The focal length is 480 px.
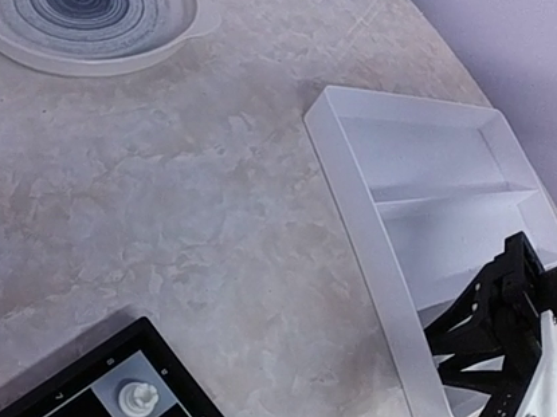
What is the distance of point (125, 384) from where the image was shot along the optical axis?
213 mm

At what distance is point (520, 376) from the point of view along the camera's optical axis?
223mm

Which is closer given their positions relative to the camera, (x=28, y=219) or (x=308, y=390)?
(x=28, y=219)

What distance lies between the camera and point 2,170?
24.9 centimetres

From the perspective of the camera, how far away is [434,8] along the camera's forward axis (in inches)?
26.85

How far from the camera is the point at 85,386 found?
0.203m

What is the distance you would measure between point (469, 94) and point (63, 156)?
0.488 meters

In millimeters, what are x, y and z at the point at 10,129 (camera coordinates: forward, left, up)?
(263, 168, 52)

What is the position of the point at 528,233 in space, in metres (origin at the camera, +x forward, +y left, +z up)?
(0.476, -0.277, -0.026)

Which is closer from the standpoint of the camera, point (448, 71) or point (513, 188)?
point (513, 188)

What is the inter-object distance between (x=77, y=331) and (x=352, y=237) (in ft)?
0.665

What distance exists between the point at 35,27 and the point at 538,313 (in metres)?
0.378

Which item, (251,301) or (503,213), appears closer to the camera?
(251,301)

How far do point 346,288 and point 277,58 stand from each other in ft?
0.707

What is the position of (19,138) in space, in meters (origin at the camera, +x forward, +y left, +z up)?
(0.264, 0.161, 0.045)

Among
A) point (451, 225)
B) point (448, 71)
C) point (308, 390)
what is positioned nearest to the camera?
point (308, 390)

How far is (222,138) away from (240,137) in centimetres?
1.5

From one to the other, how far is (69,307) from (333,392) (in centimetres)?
16.7

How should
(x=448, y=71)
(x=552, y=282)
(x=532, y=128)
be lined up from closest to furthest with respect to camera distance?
1. (x=552, y=282)
2. (x=448, y=71)
3. (x=532, y=128)

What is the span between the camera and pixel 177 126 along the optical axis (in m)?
0.324

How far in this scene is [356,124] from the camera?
16.37 inches

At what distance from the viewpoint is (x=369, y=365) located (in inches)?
11.94

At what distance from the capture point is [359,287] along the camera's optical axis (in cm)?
33.0
